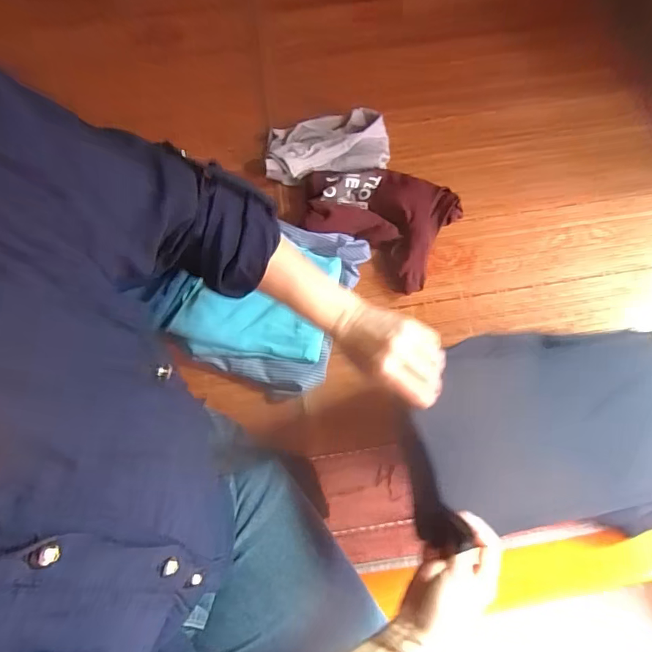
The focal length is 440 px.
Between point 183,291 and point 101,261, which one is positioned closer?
point 101,261

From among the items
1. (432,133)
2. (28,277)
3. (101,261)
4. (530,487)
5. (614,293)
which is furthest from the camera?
(432,133)

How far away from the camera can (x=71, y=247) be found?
0.844ft

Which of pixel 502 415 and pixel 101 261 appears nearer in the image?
pixel 101 261

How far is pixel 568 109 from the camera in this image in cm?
78.7

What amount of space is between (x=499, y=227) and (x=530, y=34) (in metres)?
0.485

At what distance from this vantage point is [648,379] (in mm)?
545

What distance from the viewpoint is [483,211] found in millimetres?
730

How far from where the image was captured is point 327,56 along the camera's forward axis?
2.888 ft

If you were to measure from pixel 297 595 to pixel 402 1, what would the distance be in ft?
3.520

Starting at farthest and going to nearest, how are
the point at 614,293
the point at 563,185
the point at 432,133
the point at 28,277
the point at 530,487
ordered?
the point at 432,133 > the point at 563,185 > the point at 614,293 > the point at 530,487 > the point at 28,277

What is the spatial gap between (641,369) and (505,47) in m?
0.702

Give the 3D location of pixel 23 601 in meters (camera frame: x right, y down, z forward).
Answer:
(-0.125, 0.116, 0.196)

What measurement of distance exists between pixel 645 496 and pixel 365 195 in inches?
22.85

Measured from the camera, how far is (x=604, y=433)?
1.697ft

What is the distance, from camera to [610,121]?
76.2 centimetres

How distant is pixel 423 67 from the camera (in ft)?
2.801

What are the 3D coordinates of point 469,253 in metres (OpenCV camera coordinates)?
(0.239, -0.118, 0.707)

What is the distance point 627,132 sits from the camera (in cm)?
75.4

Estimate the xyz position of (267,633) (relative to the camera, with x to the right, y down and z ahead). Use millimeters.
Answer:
(-58, 318, 452)

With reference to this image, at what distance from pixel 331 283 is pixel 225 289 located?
4.21 inches

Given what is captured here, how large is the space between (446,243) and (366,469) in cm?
38.4

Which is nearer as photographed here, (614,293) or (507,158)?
(614,293)
